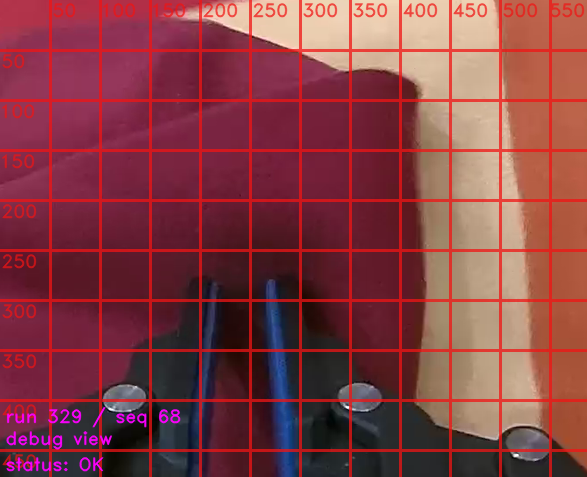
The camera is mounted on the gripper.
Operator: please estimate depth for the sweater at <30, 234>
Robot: 13.6 cm
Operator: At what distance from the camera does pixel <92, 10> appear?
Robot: 21.6 cm
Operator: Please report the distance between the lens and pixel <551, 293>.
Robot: 14.0 cm
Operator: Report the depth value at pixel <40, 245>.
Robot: 13.6 cm
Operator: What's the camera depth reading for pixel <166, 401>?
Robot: 8.2 cm
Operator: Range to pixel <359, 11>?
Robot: 17.5 cm
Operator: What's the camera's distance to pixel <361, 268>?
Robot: 11.9 cm
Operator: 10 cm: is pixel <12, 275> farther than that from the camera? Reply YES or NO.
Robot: YES
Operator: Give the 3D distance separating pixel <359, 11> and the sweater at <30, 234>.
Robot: 12.9 cm
